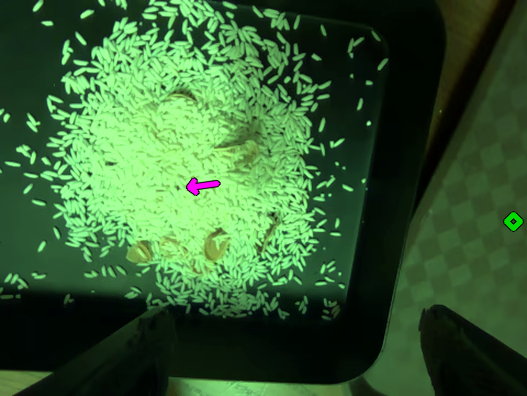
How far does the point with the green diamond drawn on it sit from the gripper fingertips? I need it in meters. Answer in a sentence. The fingertips are 0.173 meters from the point with the green diamond drawn on it.
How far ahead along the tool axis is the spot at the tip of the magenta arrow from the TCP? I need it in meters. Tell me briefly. Still 0.094 meters.
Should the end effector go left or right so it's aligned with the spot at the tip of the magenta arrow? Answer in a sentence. It's left for the spot at the tip of the magenta arrow.
